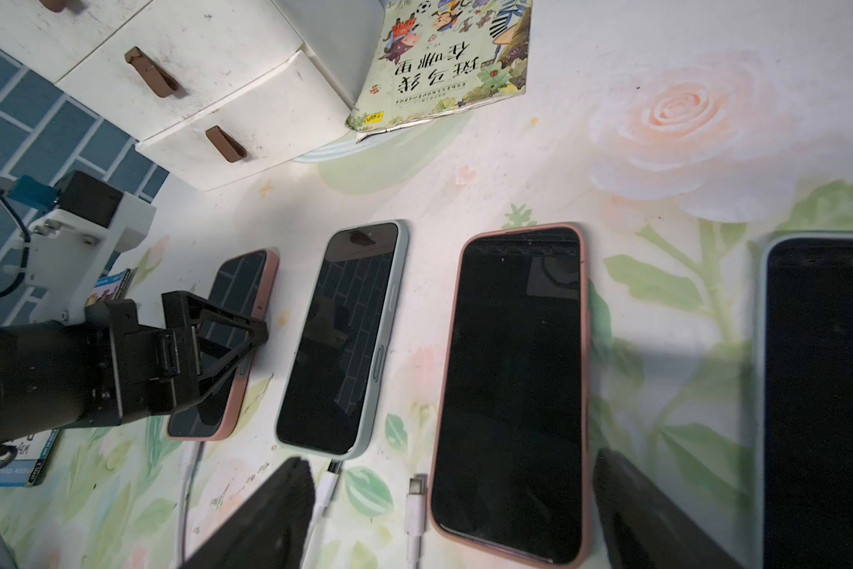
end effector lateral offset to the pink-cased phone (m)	0.035 right
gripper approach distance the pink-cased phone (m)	0.070
